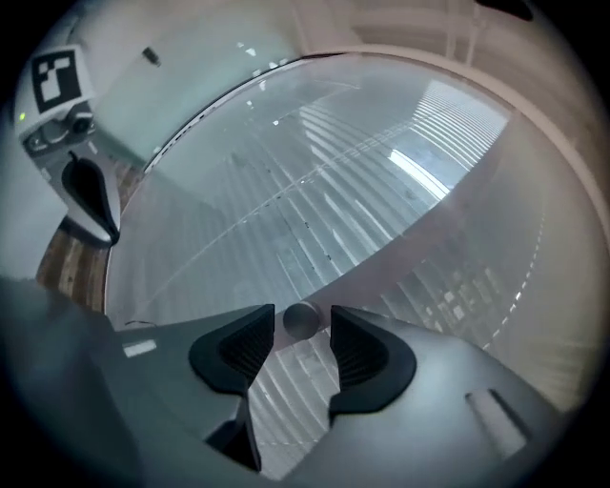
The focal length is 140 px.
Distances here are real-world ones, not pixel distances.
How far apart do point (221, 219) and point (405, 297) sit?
243 millimetres

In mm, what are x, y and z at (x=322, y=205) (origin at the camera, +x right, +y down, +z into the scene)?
(19, -41, 160)

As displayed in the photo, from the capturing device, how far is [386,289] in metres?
0.102

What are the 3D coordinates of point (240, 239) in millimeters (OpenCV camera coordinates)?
(-83, -2, 175)

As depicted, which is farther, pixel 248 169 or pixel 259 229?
pixel 248 169

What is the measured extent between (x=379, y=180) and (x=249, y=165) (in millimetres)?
217

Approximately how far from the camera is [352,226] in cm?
14.1

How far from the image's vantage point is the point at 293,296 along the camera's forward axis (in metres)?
0.130

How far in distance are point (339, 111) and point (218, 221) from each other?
316mm

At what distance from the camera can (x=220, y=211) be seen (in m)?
0.208

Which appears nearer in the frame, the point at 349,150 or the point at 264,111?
the point at 349,150

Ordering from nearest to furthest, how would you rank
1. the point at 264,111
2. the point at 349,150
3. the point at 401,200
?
the point at 401,200 → the point at 349,150 → the point at 264,111

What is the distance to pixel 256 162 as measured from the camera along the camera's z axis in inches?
9.07

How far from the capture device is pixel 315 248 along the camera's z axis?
0.144m

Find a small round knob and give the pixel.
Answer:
(301, 320)

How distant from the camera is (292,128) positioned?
248mm

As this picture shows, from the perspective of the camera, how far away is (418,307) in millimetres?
89
